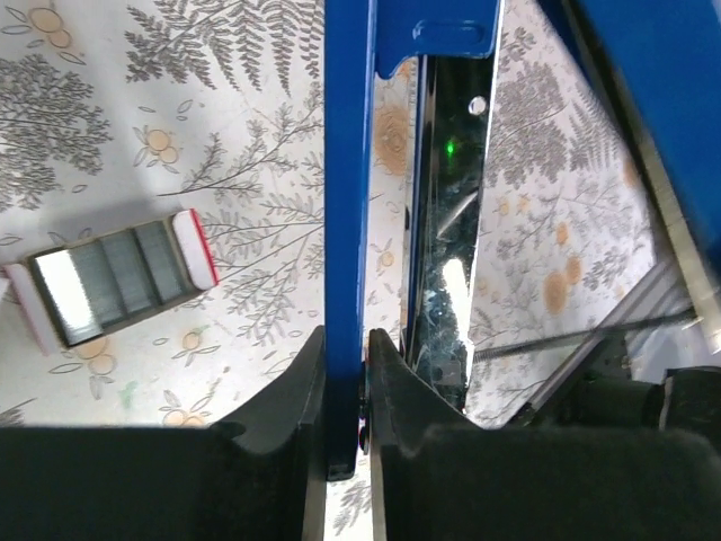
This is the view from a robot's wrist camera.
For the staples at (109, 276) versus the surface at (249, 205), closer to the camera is the staples at (109, 276).
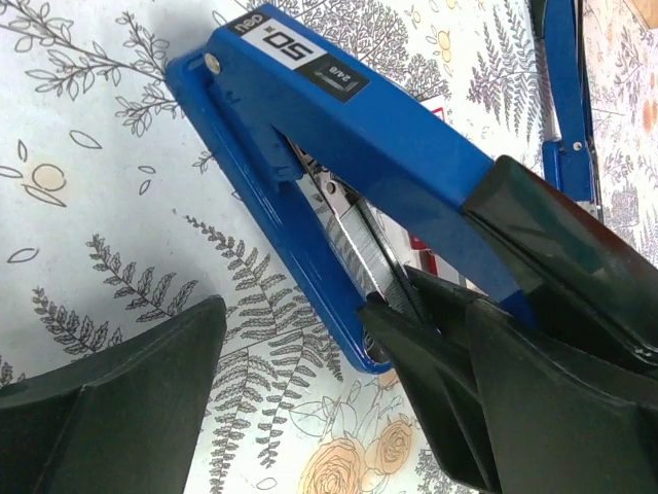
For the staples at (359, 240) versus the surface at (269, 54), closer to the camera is the surface at (269, 54).
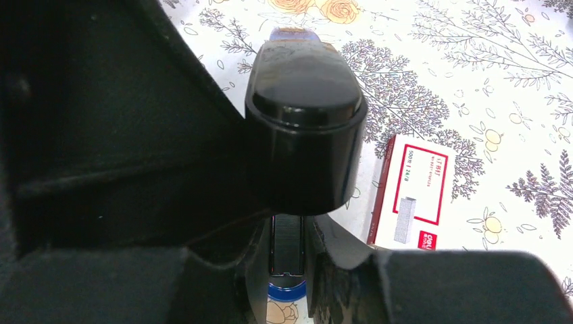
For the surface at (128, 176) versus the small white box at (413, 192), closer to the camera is the surface at (128, 176).
